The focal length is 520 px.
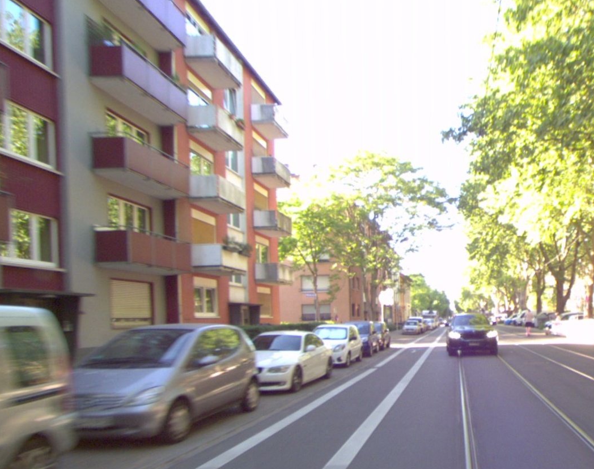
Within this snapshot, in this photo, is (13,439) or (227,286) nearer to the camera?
(13,439)

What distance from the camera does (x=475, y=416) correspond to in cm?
783

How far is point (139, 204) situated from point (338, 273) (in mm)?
30787

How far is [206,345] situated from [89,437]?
2196 millimetres

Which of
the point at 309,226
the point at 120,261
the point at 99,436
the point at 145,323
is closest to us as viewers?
the point at 99,436

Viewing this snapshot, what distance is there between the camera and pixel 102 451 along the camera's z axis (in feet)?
25.3

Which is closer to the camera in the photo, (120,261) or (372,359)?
(120,261)

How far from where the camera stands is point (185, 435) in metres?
7.37

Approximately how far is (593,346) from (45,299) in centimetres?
2053

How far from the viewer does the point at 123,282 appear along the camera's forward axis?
63.1ft

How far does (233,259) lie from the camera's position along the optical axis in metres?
23.1

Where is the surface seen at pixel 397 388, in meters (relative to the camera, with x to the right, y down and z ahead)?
(2.39, 3.67, 11.99)

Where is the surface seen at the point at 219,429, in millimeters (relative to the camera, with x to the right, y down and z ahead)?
(-1189, 3194, 8795)

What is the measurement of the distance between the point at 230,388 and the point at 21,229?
1102 centimetres

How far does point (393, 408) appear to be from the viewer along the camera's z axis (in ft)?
30.1

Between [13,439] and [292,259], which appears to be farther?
[292,259]

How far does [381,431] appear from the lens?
733 centimetres

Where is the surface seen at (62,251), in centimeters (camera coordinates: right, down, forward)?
(-611, 68, 1722)

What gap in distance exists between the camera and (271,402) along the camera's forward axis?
11355 millimetres

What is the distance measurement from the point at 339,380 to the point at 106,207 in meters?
9.30

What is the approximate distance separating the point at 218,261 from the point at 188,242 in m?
1.31

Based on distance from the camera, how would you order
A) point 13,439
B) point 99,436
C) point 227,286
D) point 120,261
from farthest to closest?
point 227,286 → point 120,261 → point 99,436 → point 13,439

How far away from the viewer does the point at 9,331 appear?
18.1ft
